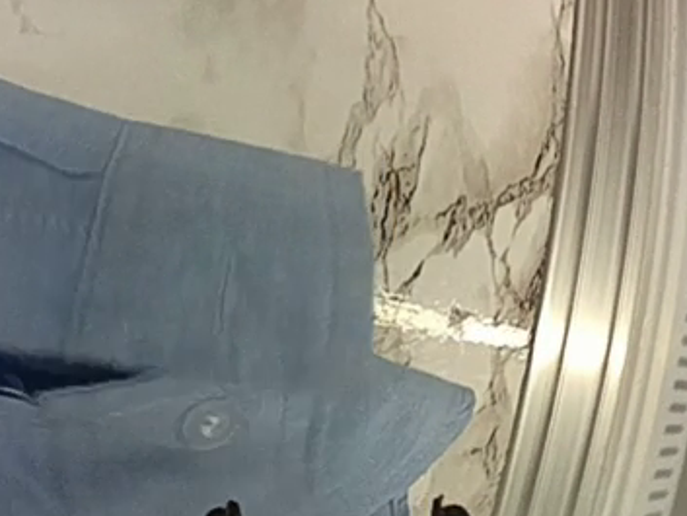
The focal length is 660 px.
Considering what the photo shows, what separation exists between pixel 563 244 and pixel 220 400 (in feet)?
0.453

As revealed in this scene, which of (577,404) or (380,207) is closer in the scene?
(380,207)

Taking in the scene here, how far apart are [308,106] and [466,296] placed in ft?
0.258

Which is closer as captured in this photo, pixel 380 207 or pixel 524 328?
pixel 380 207

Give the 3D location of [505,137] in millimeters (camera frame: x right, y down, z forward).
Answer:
(54, -40, 212)

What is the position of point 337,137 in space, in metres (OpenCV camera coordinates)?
(-0.002, -0.034, 0.181)

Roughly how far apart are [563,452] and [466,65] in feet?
0.485

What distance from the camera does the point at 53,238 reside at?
13.4cm

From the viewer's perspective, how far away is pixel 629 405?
256 mm

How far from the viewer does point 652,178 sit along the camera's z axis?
25.8 cm

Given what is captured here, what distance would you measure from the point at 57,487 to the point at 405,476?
9.3cm

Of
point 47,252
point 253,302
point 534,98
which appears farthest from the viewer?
point 534,98

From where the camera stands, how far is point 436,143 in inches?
7.80

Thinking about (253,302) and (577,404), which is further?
(577,404)

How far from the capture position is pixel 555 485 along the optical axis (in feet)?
0.771

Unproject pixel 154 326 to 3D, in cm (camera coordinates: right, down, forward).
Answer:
(-4.3, 1.6, 14.5)

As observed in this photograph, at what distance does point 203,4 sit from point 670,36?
21.8 centimetres

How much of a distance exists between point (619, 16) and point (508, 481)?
18.9 cm

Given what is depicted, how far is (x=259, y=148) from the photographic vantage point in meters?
0.168

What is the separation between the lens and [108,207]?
14.0 cm

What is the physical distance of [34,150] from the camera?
13.2 centimetres

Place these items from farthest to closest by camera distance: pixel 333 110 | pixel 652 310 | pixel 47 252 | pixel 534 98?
pixel 652 310, pixel 534 98, pixel 333 110, pixel 47 252

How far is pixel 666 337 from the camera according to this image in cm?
26.7
